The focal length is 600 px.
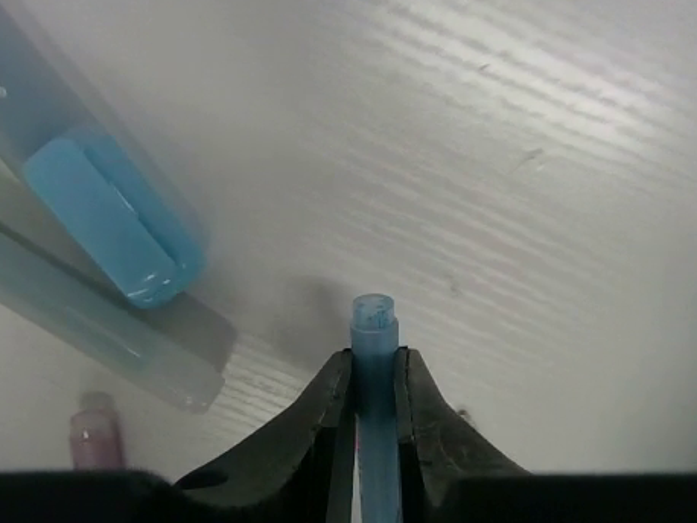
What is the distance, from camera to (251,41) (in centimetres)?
15.5

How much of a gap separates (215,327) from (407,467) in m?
0.103

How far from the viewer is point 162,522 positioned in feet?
0.125

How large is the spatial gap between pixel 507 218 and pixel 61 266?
12.1 centimetres

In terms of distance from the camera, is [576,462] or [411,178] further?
[576,462]

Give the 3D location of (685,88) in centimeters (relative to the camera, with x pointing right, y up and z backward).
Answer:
(9.4, 4.8, -16.1)

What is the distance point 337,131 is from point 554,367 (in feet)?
0.311

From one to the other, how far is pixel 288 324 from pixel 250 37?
0.076 meters

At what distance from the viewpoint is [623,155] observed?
0.165 metres

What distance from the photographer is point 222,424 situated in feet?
0.582

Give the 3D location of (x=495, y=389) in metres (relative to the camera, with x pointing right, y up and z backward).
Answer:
(0.045, -0.039, -0.179)

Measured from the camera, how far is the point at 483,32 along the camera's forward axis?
15.7 centimetres

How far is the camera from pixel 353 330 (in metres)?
0.135

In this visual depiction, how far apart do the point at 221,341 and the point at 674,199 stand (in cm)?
13.7

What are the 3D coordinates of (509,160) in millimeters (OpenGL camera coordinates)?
(44, 28, -164)

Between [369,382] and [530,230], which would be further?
[530,230]

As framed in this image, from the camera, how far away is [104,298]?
0.509 feet

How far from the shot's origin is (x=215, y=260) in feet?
0.548

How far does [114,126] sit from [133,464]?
96 millimetres

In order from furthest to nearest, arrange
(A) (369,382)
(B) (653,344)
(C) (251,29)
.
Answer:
1. (B) (653,344)
2. (C) (251,29)
3. (A) (369,382)

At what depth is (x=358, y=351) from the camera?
134 mm

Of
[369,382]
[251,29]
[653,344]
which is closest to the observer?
[369,382]
